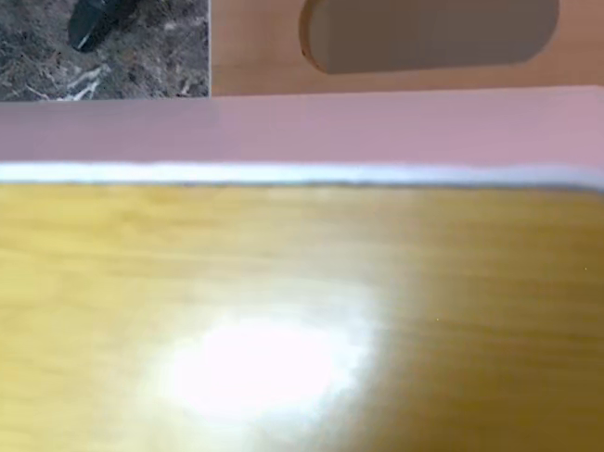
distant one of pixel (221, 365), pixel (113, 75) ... pixel (113, 75)
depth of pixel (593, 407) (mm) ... 55
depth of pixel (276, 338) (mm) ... 68
